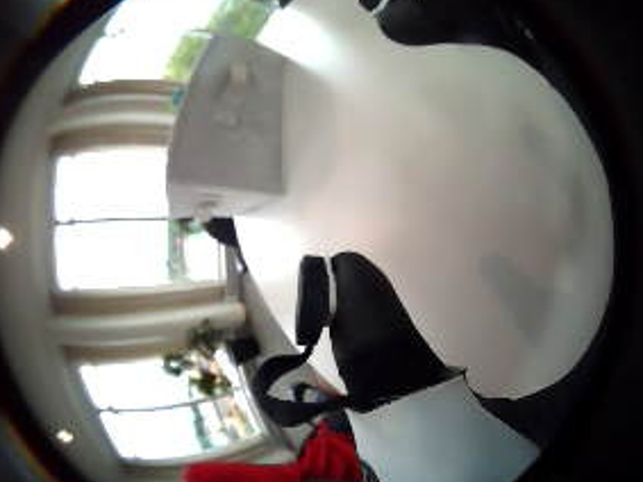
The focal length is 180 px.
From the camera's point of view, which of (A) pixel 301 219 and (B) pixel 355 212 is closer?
(B) pixel 355 212

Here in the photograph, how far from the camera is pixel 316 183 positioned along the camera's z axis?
0.727ft

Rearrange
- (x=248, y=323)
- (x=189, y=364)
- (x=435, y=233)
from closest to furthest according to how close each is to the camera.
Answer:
(x=435, y=233) < (x=189, y=364) < (x=248, y=323)

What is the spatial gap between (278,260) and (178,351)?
2.330m

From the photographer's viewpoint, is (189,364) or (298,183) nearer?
(298,183)

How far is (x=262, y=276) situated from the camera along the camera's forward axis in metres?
0.346

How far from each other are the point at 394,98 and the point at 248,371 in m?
3.030

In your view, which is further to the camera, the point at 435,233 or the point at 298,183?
the point at 298,183

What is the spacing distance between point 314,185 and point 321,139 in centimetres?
6.1

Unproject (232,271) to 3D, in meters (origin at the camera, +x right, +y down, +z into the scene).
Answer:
(-1.271, 0.474, 2.344)

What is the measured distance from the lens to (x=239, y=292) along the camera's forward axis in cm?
233.1

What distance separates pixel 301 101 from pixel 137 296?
2.640 meters

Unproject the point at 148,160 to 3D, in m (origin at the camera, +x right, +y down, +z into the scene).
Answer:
(-2.303, -1.111, 1.487)

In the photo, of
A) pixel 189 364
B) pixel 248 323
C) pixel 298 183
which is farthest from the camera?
pixel 248 323

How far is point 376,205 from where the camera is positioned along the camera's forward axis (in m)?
0.170

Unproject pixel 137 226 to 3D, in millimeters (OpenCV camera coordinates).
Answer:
(-2385, -153, 1494)

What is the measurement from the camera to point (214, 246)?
8.020 feet

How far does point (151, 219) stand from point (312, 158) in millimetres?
2659

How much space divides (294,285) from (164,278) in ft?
8.815

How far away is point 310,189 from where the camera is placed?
231 millimetres

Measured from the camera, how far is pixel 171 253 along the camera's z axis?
1911 mm

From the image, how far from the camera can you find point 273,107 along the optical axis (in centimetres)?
24.4

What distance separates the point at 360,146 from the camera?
0.174 m
